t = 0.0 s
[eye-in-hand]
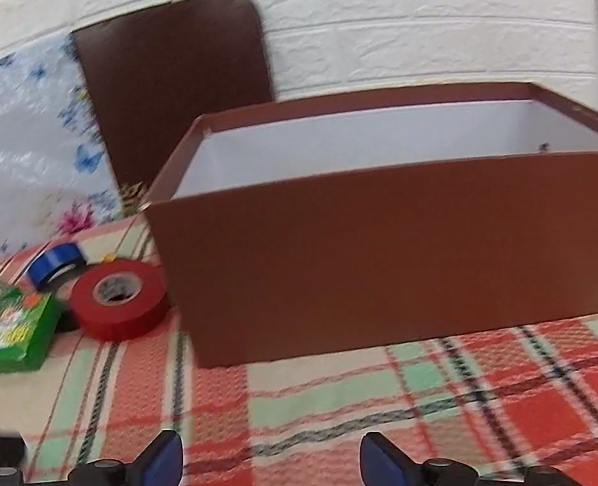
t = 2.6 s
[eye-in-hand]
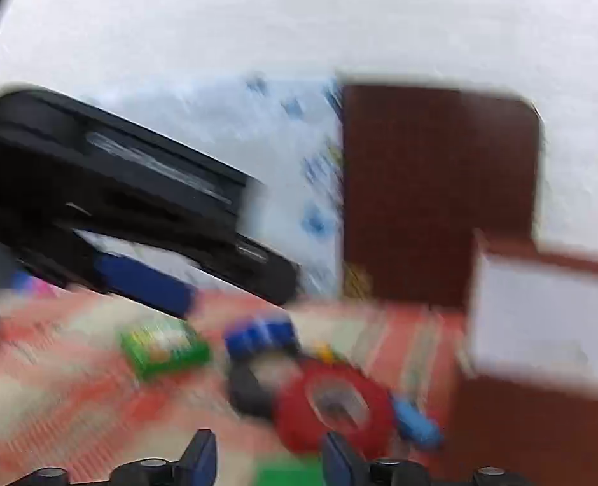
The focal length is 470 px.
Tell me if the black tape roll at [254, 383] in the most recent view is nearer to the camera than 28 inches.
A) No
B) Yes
B
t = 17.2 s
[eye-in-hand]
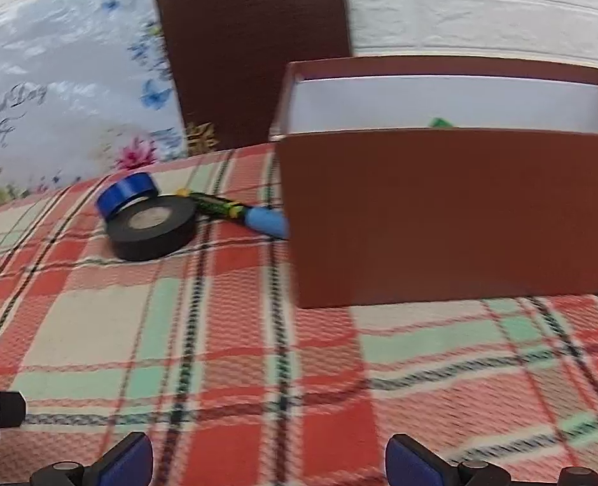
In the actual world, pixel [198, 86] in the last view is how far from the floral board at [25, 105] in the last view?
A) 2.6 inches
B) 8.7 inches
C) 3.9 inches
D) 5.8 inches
B
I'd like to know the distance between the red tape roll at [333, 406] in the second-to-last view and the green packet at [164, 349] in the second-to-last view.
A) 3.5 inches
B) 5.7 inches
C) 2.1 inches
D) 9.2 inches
B
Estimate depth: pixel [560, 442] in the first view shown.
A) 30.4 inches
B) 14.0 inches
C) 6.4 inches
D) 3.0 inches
C
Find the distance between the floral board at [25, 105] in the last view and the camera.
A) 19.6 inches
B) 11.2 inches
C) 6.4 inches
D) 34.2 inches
A
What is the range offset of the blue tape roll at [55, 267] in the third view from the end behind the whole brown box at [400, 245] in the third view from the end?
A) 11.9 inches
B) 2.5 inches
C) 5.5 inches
C
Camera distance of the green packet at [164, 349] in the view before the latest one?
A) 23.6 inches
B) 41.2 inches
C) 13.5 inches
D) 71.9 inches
C
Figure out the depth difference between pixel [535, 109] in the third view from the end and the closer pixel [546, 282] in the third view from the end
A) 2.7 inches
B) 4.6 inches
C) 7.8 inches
B
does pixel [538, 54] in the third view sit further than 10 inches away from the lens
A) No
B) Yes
B
